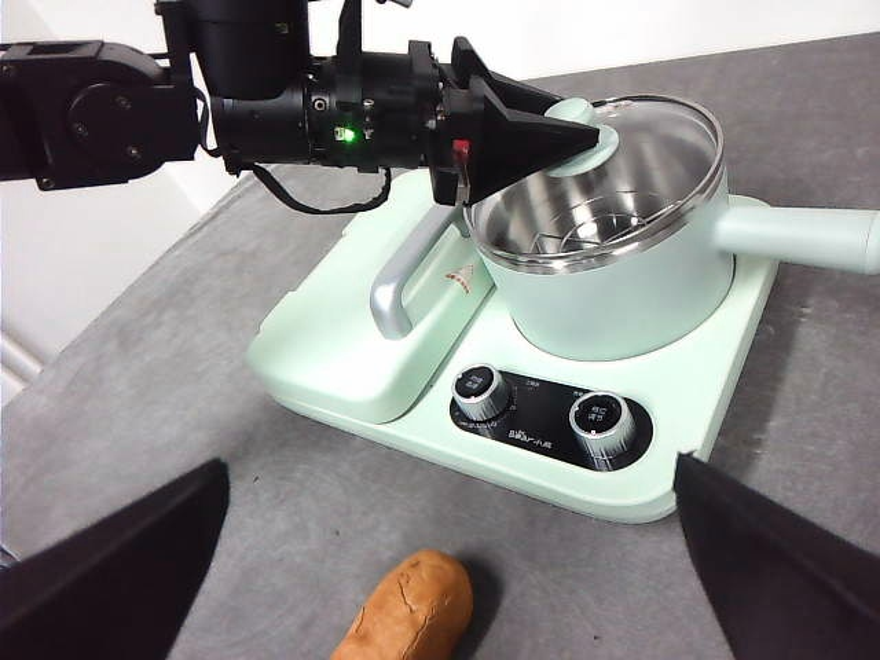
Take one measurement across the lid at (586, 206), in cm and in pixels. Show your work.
Real span: about 14.8 cm
Opposite edges: (514, 268), (702, 110)
Span in the image = sqrt((702 - 514)^2 + (268 - 110)^2) = 246 px
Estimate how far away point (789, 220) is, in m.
0.324
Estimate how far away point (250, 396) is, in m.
0.603
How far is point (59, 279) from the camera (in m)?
1.380
